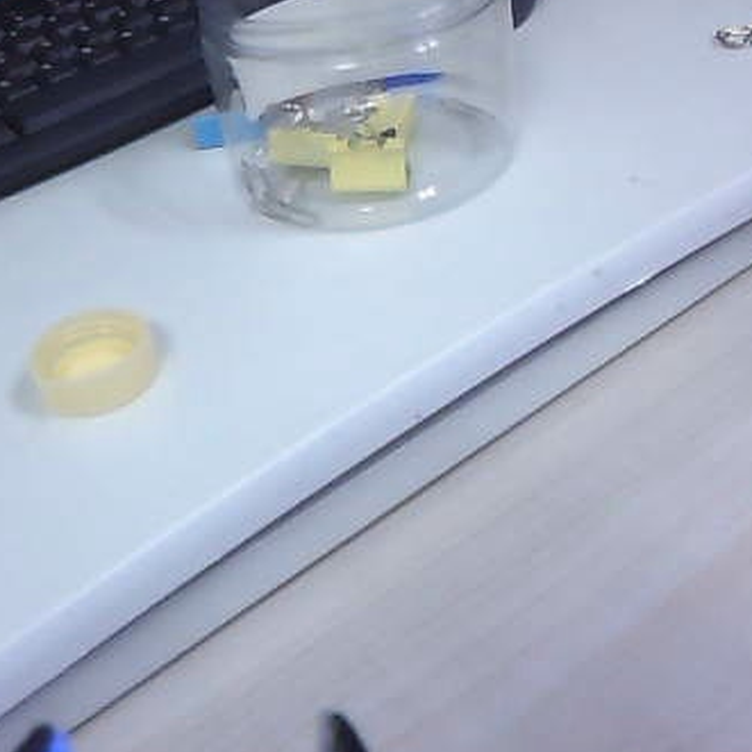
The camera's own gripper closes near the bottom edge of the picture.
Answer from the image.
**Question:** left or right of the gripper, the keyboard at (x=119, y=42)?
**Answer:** To line up with the keyboard at (x=119, y=42), the gripper must shift left.

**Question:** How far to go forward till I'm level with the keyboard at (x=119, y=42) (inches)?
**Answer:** Depth-wise, along the approach, the keyboard at (x=119, y=42) lies in front of the fingers by 14.7 inches.

